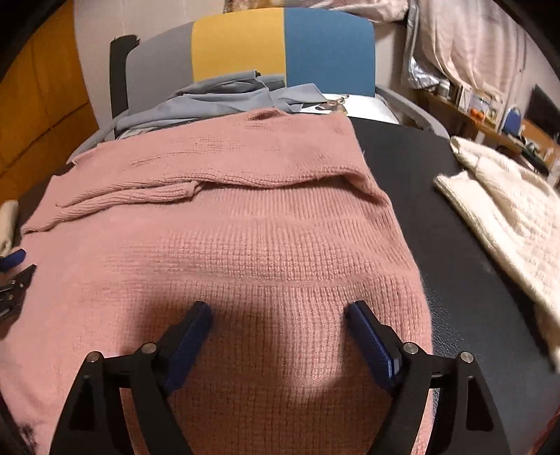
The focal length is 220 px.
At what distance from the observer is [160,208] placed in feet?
0.521

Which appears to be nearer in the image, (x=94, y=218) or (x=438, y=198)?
(x=94, y=218)

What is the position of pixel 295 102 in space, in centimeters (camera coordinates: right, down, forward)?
(4.8, -43.1, 54.8)

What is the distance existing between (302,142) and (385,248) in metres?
0.135

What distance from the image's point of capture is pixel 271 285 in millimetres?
122

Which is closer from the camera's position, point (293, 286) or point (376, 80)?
point (293, 286)

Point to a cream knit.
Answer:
[504, 214]

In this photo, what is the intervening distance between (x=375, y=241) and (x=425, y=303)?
56 mm

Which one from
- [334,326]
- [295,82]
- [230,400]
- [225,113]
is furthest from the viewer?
[295,82]

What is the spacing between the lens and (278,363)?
3.83 inches

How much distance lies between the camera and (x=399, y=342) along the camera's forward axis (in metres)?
0.073

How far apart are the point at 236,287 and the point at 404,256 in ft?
0.368

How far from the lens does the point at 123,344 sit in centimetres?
9.5

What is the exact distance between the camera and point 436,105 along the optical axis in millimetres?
717

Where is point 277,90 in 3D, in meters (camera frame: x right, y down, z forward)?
(-0.008, -0.541, 0.616)

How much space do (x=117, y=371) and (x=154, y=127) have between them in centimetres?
78.9

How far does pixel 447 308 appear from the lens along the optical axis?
0.386 feet

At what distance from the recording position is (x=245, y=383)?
0.091 m

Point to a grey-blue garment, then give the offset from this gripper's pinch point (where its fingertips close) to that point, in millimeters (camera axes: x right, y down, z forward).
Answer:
(217, 98), offset (-212, -539, 463)
